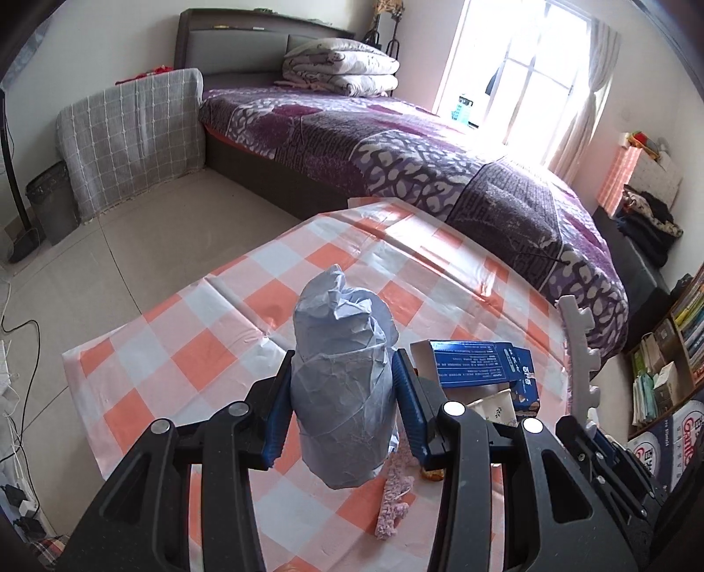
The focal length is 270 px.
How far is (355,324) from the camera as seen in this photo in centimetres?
8.8

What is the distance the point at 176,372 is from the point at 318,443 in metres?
0.22

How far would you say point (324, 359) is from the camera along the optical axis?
86 millimetres

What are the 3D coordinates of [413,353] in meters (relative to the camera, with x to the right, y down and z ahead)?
(0.072, 0.067, 0.280)

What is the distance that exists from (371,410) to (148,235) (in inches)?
37.75

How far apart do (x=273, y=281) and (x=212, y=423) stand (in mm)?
285

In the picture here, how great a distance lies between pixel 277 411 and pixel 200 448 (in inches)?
1.12

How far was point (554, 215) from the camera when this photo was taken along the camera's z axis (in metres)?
0.57

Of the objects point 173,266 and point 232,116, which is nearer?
point 173,266

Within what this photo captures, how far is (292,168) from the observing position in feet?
2.45

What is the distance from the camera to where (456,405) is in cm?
7.5

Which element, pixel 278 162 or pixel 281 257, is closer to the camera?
pixel 281 257

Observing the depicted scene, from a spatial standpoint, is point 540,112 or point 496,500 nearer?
point 496,500

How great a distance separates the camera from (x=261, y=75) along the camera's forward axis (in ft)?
4.16

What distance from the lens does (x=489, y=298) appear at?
1.271ft

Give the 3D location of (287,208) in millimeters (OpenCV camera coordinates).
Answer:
(-204, -284, 887)

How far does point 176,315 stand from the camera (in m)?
0.27

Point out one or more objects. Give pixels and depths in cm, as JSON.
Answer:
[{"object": "pink fuzzy strip", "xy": [392, 502], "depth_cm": 18.0}, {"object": "partly hidden paper cup", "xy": [495, 407], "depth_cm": 24.1}]
